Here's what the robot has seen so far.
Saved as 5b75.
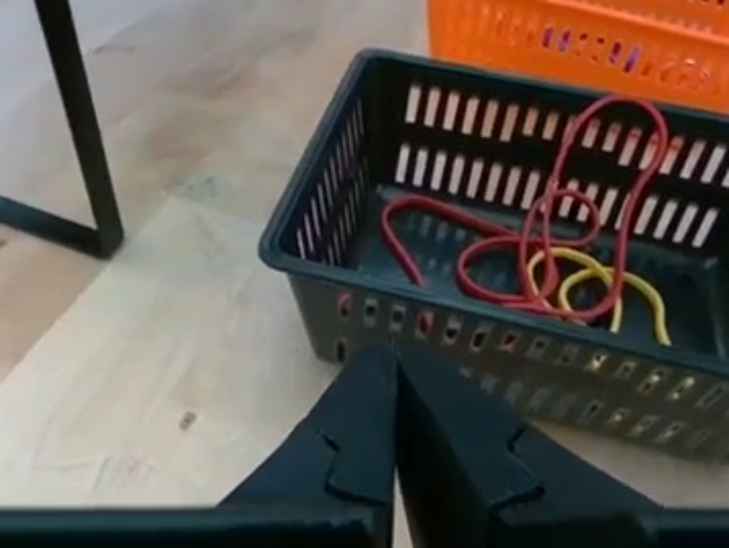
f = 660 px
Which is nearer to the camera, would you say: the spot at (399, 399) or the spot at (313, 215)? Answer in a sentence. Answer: The spot at (399, 399) sits closer.
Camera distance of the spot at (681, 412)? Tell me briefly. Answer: Approximately 17.3 cm.
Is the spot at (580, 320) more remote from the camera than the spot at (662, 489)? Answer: yes
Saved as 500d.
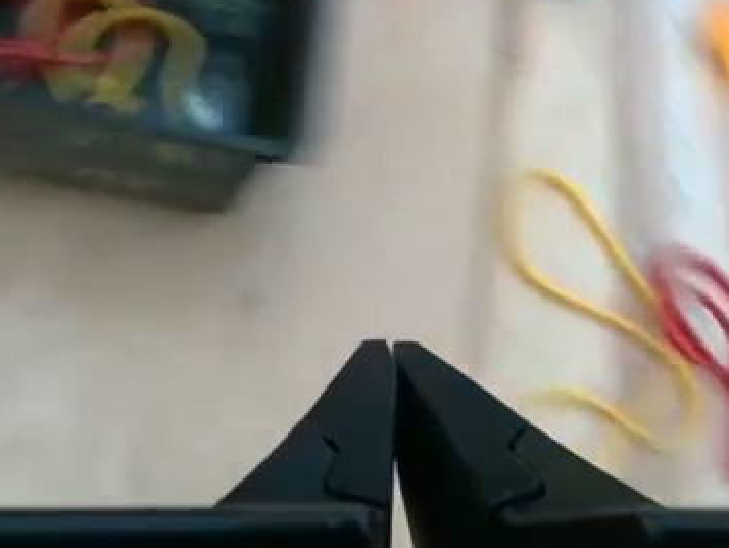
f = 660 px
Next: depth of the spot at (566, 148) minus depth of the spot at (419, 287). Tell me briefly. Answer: Something like 4.2 cm.
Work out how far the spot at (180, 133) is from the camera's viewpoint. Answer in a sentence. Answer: It's roughly 13.9 cm from the lens.
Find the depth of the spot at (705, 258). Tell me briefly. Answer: 23.7 cm from the camera.
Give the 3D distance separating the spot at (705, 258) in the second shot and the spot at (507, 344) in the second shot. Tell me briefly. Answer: Around 8.9 cm.
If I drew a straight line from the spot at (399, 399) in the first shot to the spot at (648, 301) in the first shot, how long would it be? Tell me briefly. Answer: ~17.6 cm
